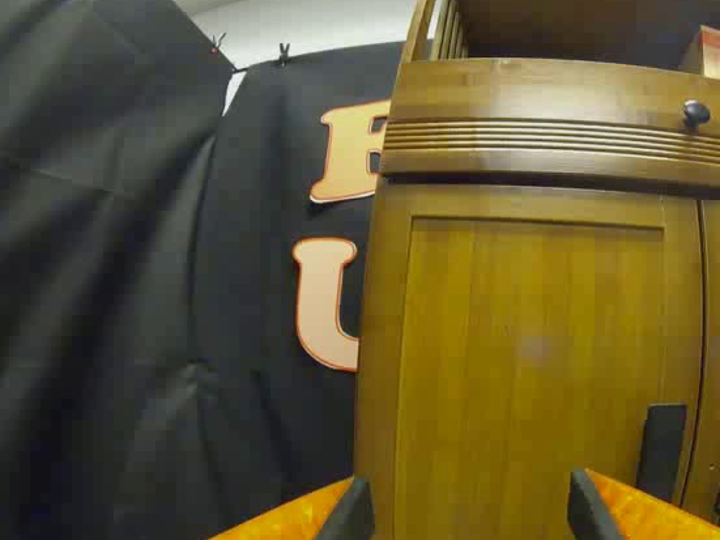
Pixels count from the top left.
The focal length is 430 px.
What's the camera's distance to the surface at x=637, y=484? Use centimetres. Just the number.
21.8
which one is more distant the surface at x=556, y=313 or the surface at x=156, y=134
surface at x=156, y=134
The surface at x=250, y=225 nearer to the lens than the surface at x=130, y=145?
No.
